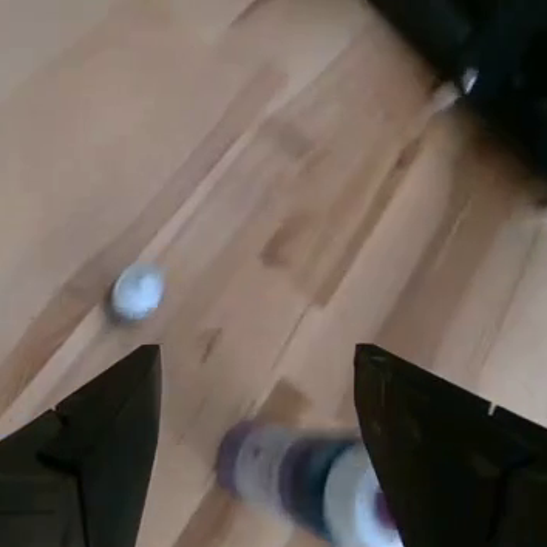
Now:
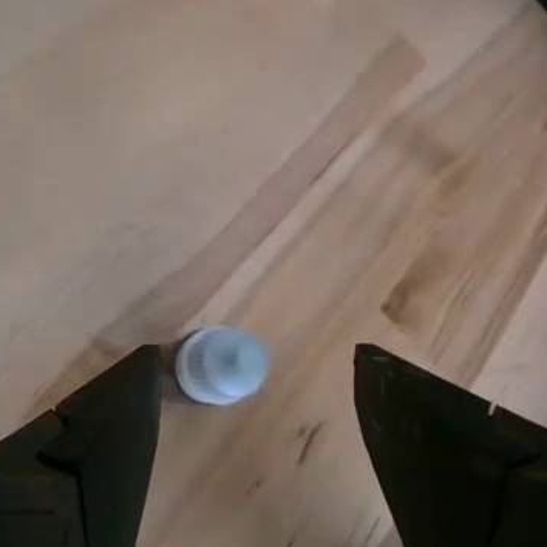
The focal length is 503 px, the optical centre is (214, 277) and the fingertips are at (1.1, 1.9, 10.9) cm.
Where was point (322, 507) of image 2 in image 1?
[219, 387]
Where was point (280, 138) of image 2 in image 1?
[182, 142]
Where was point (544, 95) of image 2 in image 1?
[384, 92]
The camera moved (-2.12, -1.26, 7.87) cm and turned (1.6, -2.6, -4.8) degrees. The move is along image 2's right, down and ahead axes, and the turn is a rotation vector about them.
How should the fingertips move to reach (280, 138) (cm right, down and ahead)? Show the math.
In image 1: (182, 142)
Lens distortion: small
Without the rotation = (182, 142) rotated by (-1.6, 2.6, 4.8) degrees = (216, 156)
Disparity in x = 216 - 280 = -64 px
Pixels from centre = 216 - 214 = 2 px
Depth = (focal length * move right - pixels from centre * move ahead) / disparity = (503 * (-2.12) - 2 * 7.87) / (-64) = (-1066.36 - 15.74) / (-64) = -1082.1 / (-64) = 16.9 cm
Right of the camera = (x - centre x) * depth / focal length = (280 - 214) * 16.9 / 503 = 2.2 cm
Down from the camera = (y - centre y) * depth / focal length = (138 - 277) * 16.9 / 503 = -4.7 cm
Offset = (right, down, depth) - fingertips = (2.2, -4.7, 16.9) - (1.1, 1.9, 10.9) = (1.1, -6.6, 6.0) cm
Between the fingers? no
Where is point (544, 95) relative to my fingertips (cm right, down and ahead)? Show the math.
In image 1: (384, 92)
Lens distortion: small
Without the rotation = (384, 92) rotated by (-1.6, 2.6, 4.8) degrees = (423, 121)
Disparity in x = 423 - 544 = -121 px
Pixels from centre = 423 - 214 = 209 px
Depth = (focal length * move right - pixels from centre * move ahead) / disparity = (503 * (-2.12) - 209 * 7.87) / (-121) = (-1066.36 - 1644.83) / (-121) = -2711.19 / (-121) = 22.4 cm
Right of the camera ≈ 14.9 cm
Down from the camera ≈ -8.2 cm
Offset = (right, down, depth) - fingertips = (14.9, -8.2, 22.4) - (1.1, 1.9, 10.9) = (13.8, -10.1, 11.5) cm
Between the fingers? no
